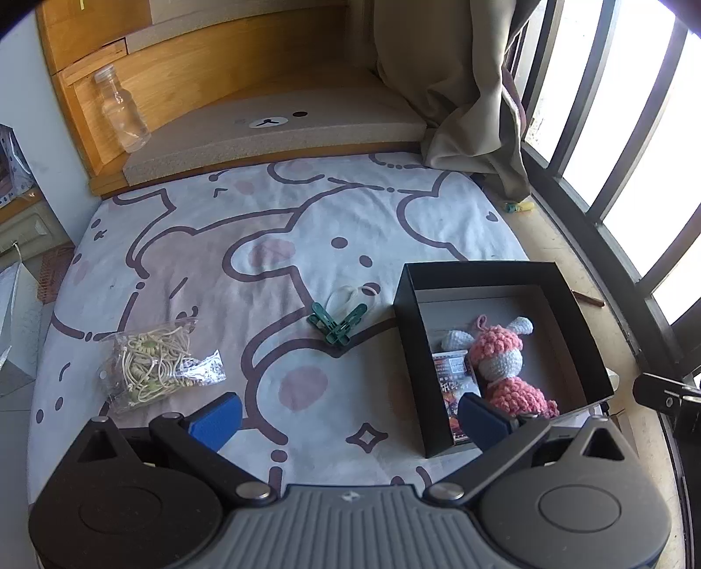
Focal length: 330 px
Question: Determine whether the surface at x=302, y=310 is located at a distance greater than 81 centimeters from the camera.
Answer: no

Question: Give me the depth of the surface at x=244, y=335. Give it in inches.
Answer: 13.0 inches

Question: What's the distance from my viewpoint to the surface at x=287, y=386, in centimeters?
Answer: 30.4 centimeters

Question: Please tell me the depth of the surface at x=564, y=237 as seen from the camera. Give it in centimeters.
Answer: 54.0 centimeters

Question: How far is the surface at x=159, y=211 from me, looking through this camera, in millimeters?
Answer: 445 millimeters

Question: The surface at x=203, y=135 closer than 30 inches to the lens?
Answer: yes

